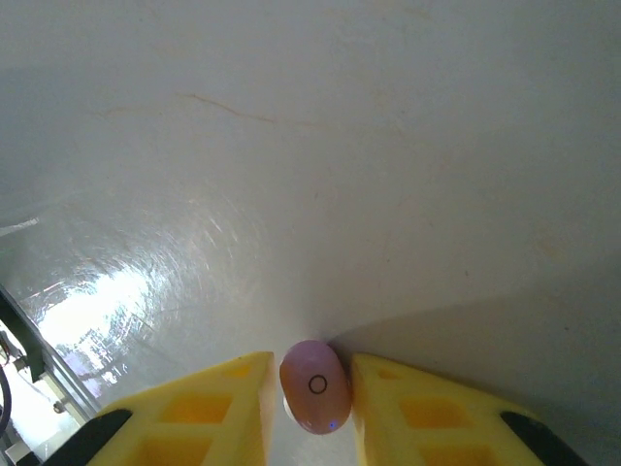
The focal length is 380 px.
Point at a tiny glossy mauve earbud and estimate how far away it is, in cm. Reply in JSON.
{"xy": [313, 379], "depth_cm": 8.5}
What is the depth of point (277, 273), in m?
0.093
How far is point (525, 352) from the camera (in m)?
0.064
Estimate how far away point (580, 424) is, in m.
0.064
